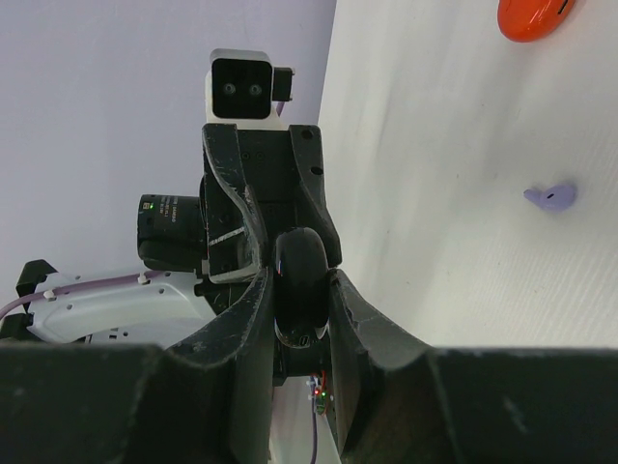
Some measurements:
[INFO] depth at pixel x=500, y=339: 26 centimetres.
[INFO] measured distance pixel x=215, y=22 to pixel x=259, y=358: 69 centimetres.
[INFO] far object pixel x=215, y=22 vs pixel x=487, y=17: Pixel x=215, y=22.
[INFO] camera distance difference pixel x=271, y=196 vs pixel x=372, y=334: 15 centimetres.
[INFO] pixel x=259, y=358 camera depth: 9 centimetres.
